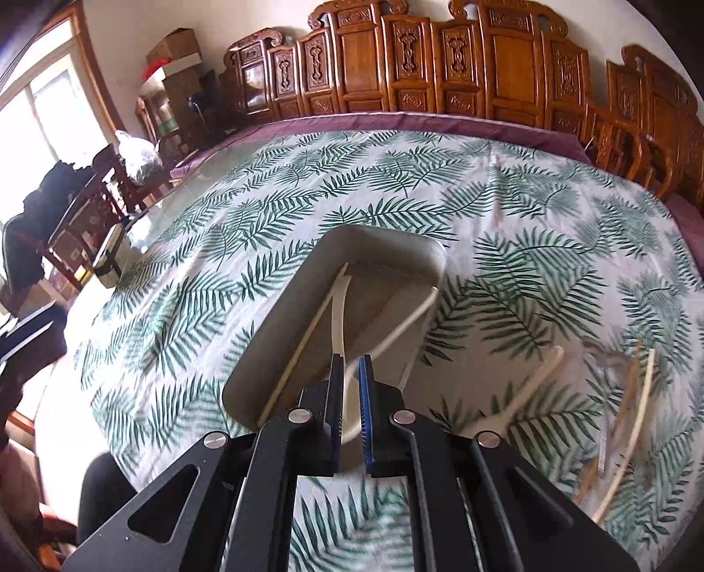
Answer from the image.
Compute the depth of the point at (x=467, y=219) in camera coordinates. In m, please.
0.322 m.
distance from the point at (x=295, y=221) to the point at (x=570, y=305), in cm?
37.4 cm.
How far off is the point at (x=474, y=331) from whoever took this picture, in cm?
23.0 cm.
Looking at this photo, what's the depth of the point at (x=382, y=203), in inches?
14.7 in.
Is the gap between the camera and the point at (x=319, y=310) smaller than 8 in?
No.
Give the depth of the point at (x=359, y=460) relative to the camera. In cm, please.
18.3 cm.
